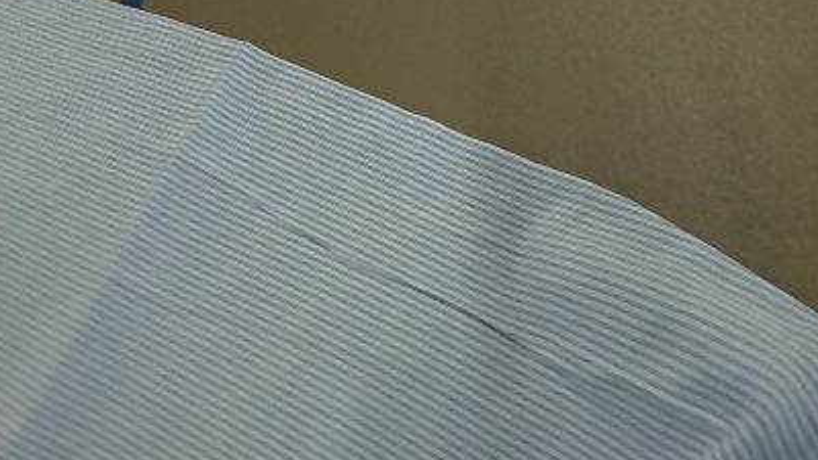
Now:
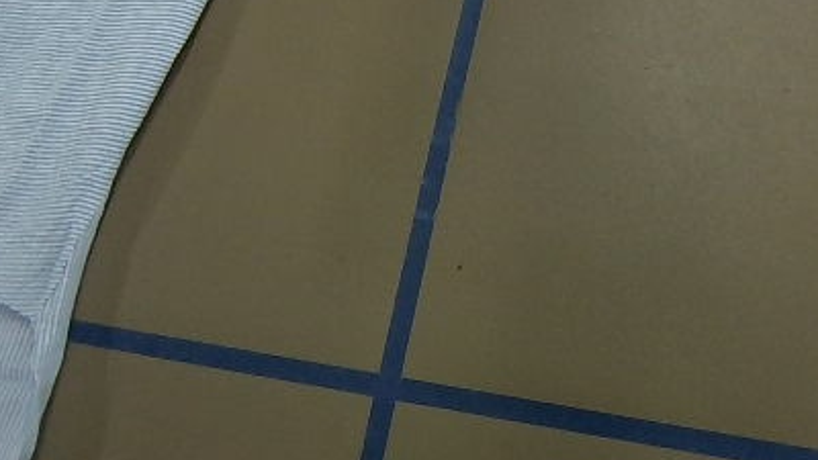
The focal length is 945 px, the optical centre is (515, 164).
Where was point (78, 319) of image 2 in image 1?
out of view
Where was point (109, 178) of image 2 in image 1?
out of view
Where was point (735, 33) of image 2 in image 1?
out of view
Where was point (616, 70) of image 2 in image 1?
out of view
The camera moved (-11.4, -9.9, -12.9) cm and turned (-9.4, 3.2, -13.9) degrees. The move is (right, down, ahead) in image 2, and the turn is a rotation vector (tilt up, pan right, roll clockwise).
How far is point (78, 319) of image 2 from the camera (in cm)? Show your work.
Same point in image 1: out of view, so can't triangulate
Depth ~ 42.6 cm
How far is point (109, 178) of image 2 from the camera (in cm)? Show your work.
Same point in image 1: out of view, so can't triangulate
Depth ~ 43.8 cm
